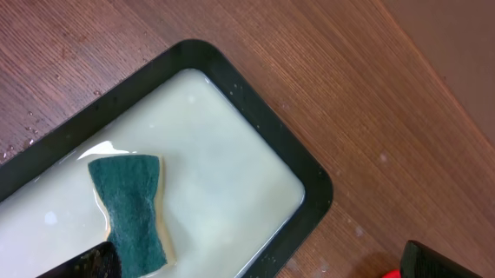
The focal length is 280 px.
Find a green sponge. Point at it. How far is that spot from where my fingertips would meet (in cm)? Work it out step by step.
Where the fingertips would meet: pixel (258, 257), depth: about 9.5 cm
Green sponge: pixel (132, 213), depth: about 20.1 cm
Forward = object depth - fingertip depth = 20.1 - 9.5 = 10.6 cm
Right of the fingertips: about -9.1 cm
Down from the fingertips: about 0.6 cm
Total distance = sqrt(forward^2 + right^2 + down^2) = sqrt(10.6^2 + (-9.1)^2 + 0.6^2) = 14.0 cm
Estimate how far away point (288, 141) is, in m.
0.252
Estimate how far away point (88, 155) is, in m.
0.224
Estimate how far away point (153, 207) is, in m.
0.213
